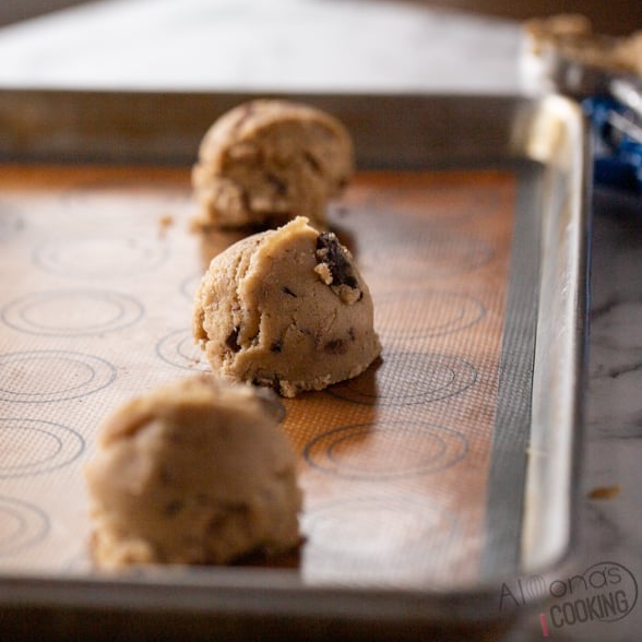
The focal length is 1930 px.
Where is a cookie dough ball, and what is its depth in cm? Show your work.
Pixel: (192, 477)
Edges: (92, 499), (295, 458)
Size in the image = √((295 - 92)² + (499 - 458)²) = 207 px
True size ≈ 5.5 cm
Distance = focal length × true size / size in the image = 1930 × 5.5 / 207 = 51.3 cm
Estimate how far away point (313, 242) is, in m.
0.631
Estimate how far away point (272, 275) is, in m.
0.622
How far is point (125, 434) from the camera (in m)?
0.516
